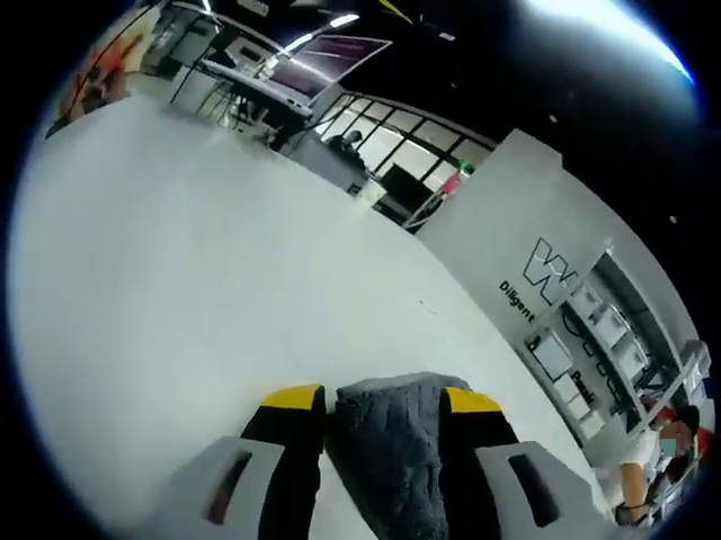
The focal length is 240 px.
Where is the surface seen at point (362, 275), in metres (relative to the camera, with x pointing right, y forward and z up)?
(-0.014, 0.301, 0.006)

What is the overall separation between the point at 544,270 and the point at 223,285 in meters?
2.705

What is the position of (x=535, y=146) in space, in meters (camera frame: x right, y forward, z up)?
(1.968, 2.045, 1.614)

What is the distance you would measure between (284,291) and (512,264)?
2.629 meters

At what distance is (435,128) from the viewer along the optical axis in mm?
3590

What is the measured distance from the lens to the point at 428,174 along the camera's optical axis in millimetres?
3620

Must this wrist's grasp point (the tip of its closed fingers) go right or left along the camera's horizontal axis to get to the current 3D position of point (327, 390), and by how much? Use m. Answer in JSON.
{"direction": "left", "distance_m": 0.038}

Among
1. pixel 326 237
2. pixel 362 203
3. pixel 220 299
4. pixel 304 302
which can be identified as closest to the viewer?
pixel 220 299

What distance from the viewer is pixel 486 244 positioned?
8.025 feet

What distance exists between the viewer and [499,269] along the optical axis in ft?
7.697

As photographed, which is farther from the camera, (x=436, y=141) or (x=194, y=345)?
(x=436, y=141)

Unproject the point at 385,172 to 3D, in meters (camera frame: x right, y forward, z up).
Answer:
(0.226, 3.889, 1.887)

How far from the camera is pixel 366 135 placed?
15.024 feet

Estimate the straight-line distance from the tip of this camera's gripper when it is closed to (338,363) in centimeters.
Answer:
4.4

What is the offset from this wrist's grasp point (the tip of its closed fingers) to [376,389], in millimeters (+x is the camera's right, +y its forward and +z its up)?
(-9, 14, -15)

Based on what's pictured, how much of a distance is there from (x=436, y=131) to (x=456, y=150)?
0.646 meters

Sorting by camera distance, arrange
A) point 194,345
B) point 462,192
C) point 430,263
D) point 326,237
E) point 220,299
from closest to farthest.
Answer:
point 194,345 → point 220,299 → point 326,237 → point 430,263 → point 462,192

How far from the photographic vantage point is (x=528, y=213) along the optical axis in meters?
2.170

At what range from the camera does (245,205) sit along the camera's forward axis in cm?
22.0

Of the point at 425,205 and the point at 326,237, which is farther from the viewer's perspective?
the point at 425,205

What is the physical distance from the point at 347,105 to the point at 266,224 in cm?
655.8

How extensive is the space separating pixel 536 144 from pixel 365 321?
10.446ft

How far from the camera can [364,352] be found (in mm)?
184

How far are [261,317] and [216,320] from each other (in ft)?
0.105

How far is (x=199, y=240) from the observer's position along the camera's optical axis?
139 mm

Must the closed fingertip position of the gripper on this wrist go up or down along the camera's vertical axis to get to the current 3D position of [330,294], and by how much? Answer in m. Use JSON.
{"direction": "up", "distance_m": 0.042}

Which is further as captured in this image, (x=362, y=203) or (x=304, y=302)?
(x=362, y=203)
